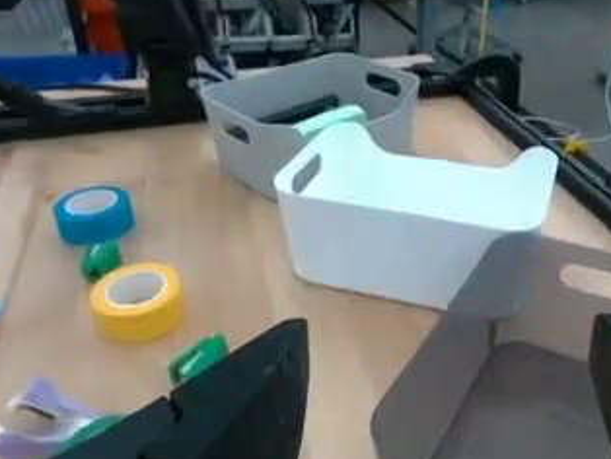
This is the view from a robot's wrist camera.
Q: Viewed upside down, would the blue tape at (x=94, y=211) look lower in the photo than the yellow tape roll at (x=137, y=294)?
A: yes
Q: Treated as a south-up map, would the blue tape lie to the south of the yellow tape roll?
A: yes
Q: Starting from the middle of the photo, should the arm slide left or right to avoid the blue tape?
A: right
